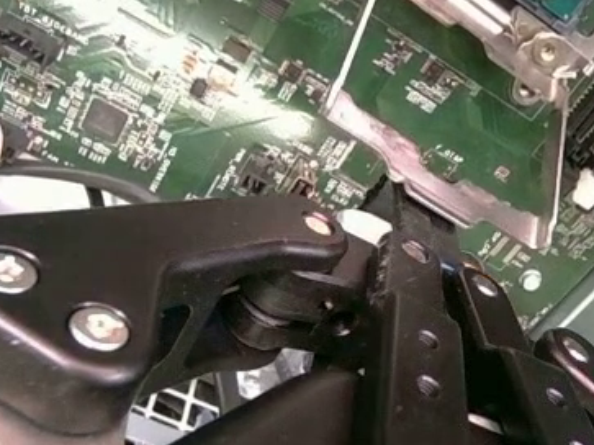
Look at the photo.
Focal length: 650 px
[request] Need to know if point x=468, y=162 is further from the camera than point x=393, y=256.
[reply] Yes.
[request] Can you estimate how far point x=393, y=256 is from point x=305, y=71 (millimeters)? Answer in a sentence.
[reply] Point x=305, y=71 and point x=393, y=256 are 87 mm apart.
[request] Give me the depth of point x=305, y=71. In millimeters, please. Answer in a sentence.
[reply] Relative to the camera, point x=305, y=71 sits at a depth of 187 mm.
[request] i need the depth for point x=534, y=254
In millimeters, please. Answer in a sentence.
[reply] Point x=534, y=254 is at a depth of 215 mm.
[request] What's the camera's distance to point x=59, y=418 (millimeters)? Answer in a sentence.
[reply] The distance between the camera and point x=59, y=418 comes out to 68 mm.
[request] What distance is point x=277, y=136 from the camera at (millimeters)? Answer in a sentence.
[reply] In this image, the depth of point x=277, y=136 is roughly 198 mm.
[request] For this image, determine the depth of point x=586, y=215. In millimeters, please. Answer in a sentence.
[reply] The image puts point x=586, y=215 at a depth of 206 mm.
